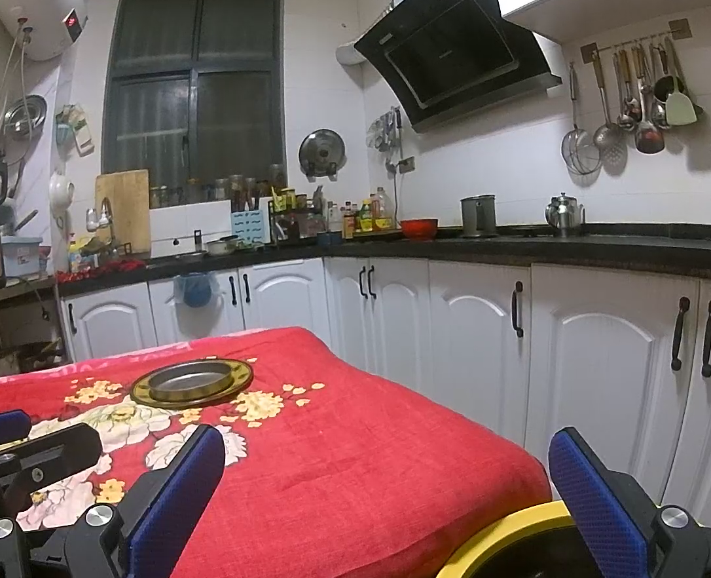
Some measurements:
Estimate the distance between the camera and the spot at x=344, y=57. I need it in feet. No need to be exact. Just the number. 8
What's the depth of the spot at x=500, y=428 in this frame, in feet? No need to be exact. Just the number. 3
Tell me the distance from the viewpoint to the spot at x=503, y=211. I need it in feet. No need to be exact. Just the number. 5
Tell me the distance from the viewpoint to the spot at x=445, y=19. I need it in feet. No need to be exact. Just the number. 4
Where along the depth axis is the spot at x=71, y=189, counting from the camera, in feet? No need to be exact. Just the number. 5
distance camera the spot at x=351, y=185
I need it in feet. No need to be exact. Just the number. 8
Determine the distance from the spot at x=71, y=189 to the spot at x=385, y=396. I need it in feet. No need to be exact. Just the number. 7
